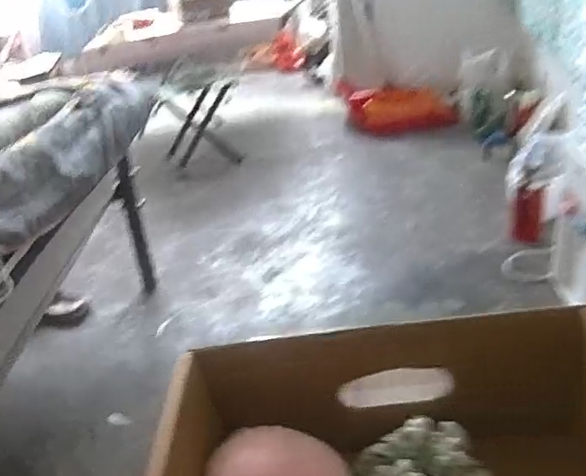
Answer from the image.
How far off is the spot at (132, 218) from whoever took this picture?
1479 mm.
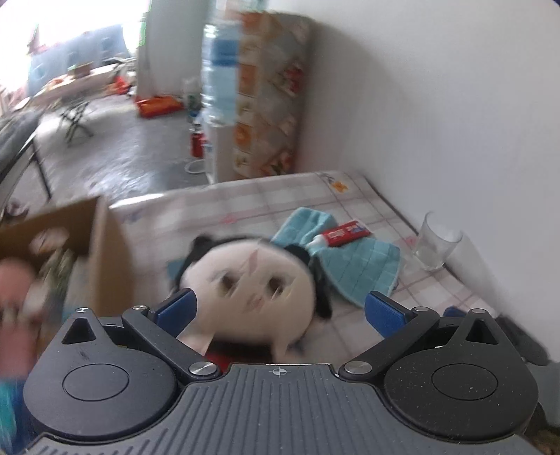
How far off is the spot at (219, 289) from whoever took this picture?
227 mm.
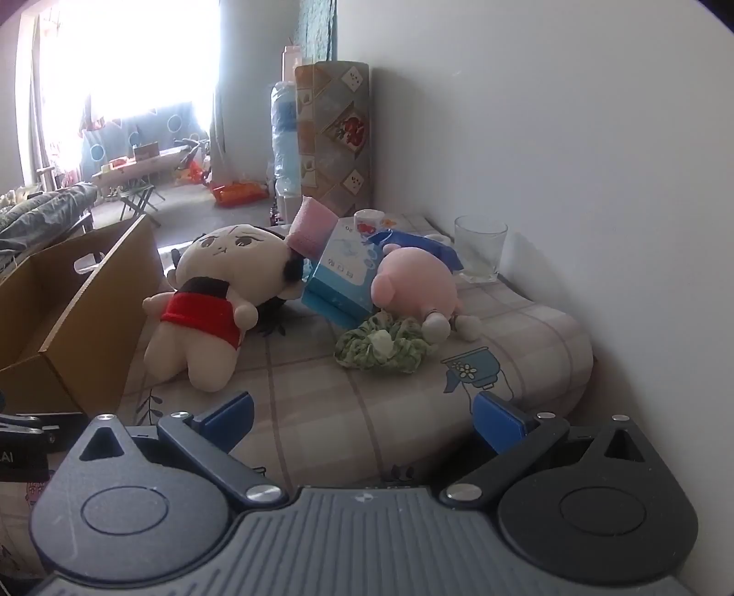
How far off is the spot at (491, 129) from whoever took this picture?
428 mm.
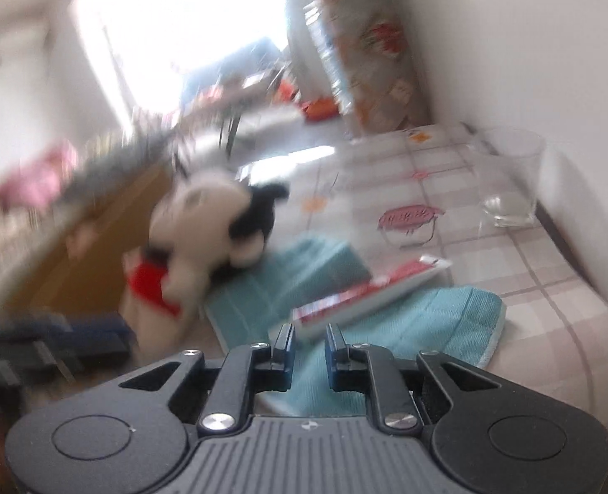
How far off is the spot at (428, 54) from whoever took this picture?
554 mm.
